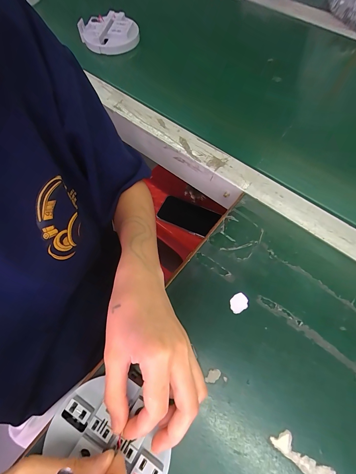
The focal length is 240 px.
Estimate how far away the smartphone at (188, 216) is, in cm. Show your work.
Opposite edges: (161, 205), (213, 226)
Real size parallel to the image plane ≈ 14.3 cm
Size in pixels = √((213 - 161)² + (226 - 205)²) = 56 px
Depth = focal length · real size / size in pixels = 240 · 14.3 / 56 = 61.3 cm
